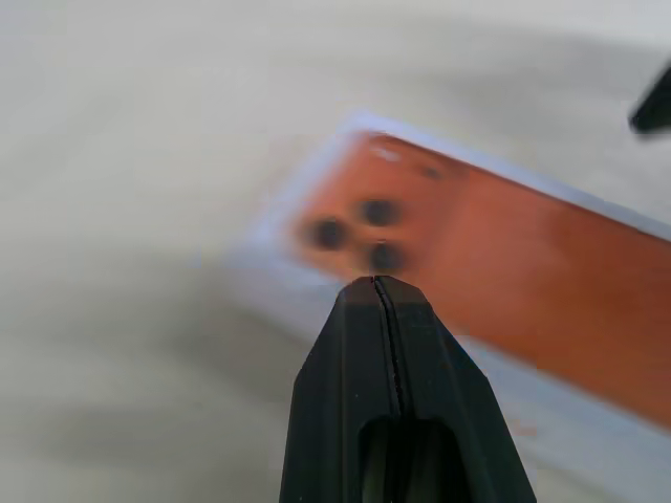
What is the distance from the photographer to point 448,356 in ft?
0.22

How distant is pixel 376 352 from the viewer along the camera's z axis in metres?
0.07

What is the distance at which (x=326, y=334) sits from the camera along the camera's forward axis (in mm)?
72

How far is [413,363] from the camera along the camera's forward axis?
6.3 cm

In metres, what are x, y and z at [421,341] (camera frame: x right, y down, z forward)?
(0.014, 0.014, 0.067)

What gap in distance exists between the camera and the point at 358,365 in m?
0.06

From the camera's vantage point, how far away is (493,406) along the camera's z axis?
0.202ft

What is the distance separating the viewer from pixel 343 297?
81 millimetres

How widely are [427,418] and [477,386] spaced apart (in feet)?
0.04

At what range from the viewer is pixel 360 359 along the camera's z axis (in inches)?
2.50

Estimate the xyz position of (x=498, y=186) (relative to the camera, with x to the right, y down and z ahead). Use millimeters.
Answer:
(60, -25, 153)

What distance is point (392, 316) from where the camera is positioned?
0.07 m

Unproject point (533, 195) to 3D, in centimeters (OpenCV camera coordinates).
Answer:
(7.2, -2.1, 15.1)
